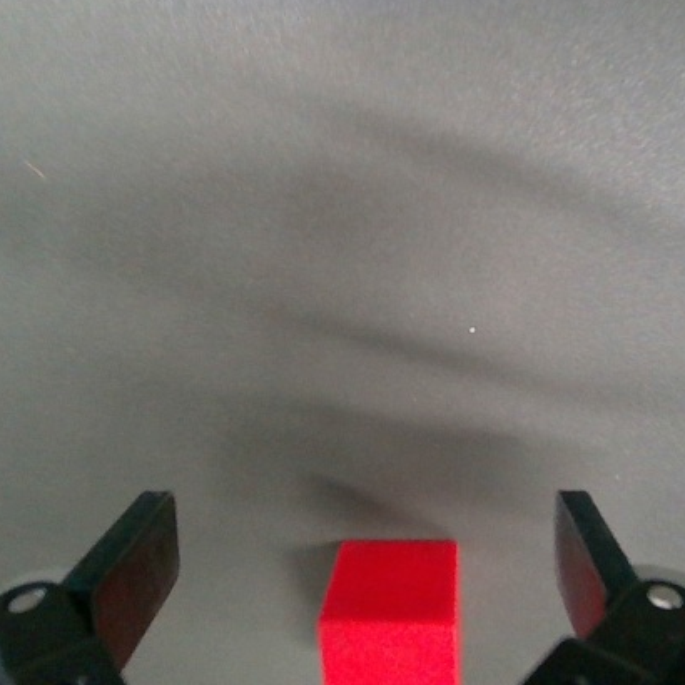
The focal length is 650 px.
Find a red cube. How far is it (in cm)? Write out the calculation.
Location: (388, 617)
Edges: (321, 612), (458, 612)
Size in pixels = 458 − 321 = 137 px
True size ≈ 3.5 cm
Depth = focal length × true size ÷ size in pixels = 650 × 3.5 ÷ 137 = 16.6 cm
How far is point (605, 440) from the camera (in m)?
0.181
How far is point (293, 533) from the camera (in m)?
0.194
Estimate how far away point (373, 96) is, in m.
0.167
